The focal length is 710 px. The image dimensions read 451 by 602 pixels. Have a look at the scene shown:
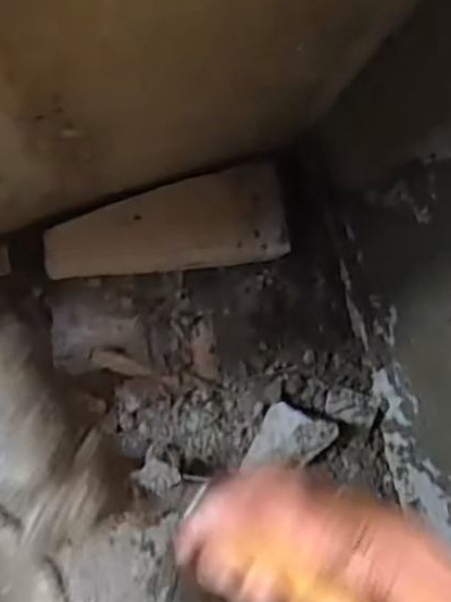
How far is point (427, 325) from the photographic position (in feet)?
2.82

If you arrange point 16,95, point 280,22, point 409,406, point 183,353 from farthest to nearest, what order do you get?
point 183,353 > point 409,406 > point 280,22 > point 16,95

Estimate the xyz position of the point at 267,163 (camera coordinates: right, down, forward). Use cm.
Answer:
(5.8, -18.9, 98.8)

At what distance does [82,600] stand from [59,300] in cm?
42.2

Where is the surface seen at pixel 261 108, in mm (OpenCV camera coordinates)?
(41, -224, 837)

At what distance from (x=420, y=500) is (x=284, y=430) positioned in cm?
22.6

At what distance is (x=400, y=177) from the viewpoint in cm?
81.9

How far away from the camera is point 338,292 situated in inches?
42.06

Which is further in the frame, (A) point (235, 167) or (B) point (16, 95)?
(A) point (235, 167)

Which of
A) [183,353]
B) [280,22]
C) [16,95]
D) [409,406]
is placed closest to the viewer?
[16,95]

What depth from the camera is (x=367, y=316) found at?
3.348 ft

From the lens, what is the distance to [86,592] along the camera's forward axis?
894mm

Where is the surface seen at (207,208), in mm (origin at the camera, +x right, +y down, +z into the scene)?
(-26, -128, 986)

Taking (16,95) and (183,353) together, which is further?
(183,353)

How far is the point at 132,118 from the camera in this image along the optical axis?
75.6 centimetres

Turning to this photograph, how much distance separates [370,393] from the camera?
106.6 cm

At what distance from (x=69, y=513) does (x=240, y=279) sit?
0.68 metres

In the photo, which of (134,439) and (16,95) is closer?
(16,95)

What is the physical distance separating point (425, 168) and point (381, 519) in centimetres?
44.4

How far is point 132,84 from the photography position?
68.5 centimetres

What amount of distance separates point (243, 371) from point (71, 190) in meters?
0.37

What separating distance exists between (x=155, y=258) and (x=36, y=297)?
0.19m

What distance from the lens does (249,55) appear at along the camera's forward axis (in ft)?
2.25
